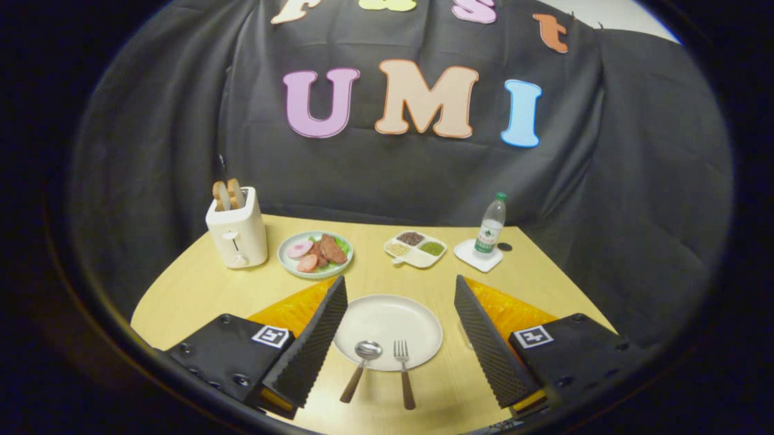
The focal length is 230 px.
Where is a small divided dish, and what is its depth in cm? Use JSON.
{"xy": [411, 247], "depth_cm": 65.6}
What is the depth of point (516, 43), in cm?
69.3
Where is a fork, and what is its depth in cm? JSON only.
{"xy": [401, 353], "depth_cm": 30.2}
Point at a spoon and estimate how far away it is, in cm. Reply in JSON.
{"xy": [367, 349], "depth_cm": 29.7}
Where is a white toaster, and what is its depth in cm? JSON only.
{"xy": [236, 226], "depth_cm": 38.8}
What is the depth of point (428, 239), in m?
0.717
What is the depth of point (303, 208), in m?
0.882
